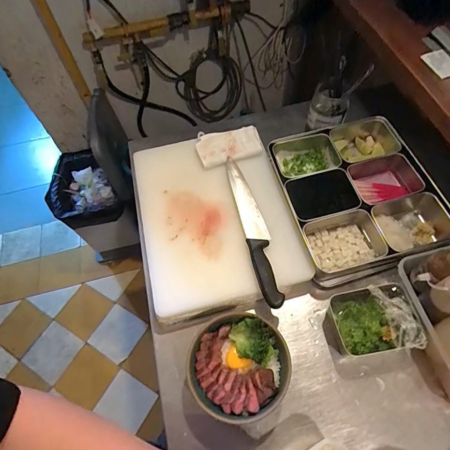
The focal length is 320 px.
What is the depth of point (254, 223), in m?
0.63
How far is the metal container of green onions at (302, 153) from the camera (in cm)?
74.2
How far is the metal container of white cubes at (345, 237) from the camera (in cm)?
62.8
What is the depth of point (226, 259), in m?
0.66
